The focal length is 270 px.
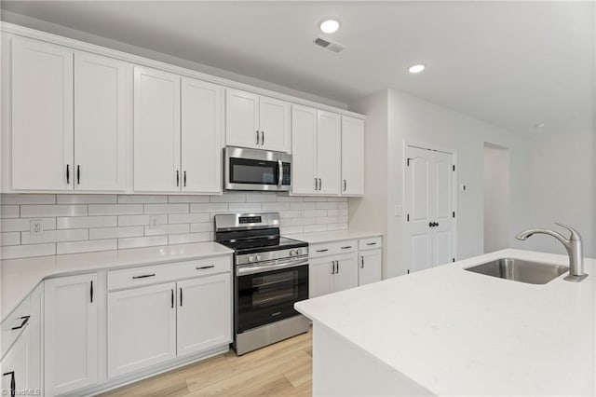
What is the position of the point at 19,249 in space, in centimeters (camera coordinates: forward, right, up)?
(198, -203, -37)

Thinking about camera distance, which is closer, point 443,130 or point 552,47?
point 552,47

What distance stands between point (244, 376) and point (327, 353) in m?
1.40

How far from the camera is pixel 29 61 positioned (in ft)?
5.98

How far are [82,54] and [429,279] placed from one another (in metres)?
2.80

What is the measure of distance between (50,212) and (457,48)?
12.1ft

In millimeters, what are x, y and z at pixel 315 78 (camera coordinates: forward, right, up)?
(3141, 198, 1379)

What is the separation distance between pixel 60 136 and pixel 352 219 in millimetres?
3230

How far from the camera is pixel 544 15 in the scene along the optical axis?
2.02 meters

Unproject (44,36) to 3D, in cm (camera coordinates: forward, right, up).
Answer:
(186, -173, 110)

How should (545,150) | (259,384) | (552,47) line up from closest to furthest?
1. (259,384)
2. (552,47)
3. (545,150)

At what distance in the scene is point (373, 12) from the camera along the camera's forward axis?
1987 millimetres

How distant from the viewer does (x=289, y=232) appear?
335 centimetres

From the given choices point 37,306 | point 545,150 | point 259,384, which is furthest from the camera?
point 545,150

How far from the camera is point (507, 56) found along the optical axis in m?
2.63

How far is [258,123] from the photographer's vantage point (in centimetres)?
279

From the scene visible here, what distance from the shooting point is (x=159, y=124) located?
229cm

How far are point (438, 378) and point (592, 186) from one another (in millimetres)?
6927

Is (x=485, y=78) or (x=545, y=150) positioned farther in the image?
(x=545, y=150)

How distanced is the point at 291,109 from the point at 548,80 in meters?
3.04

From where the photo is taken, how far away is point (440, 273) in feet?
5.43

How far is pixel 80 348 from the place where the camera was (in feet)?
5.88
